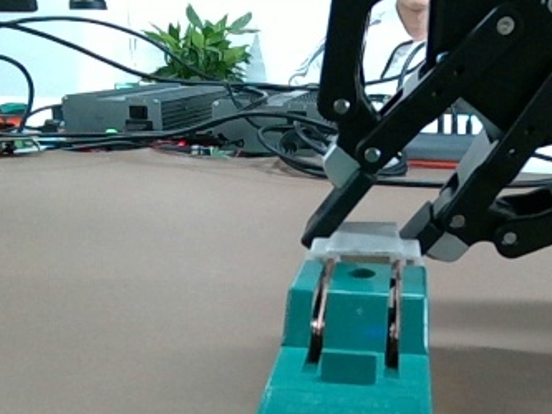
Which of these two is further from the camera: pixel (x=463, y=187), pixel (x=15, y=174)?

Pixel (x=15, y=174).

From the camera, how far is pixel (x=385, y=129)?

21.5 centimetres.

Pixel (x=441, y=52) vs pixel (x=116, y=143): is the first one nearer the camera? Yes or no?

Yes.

Between pixel (x=463, y=163) and pixel (x=35, y=255), which is nearer the lens?

Pixel (x=463, y=163).

Report the point-to-point distance between pixel (x=35, y=255) and pixel (x=441, y=52).

26.4 centimetres.

I'd like to know the distance between pixel (x=463, y=187) and pixel (x=15, y=174).

47.9 centimetres.

Measure how far pixel (x=116, y=143) and pixel (x=463, y=163) are from each other.

53.7 centimetres.

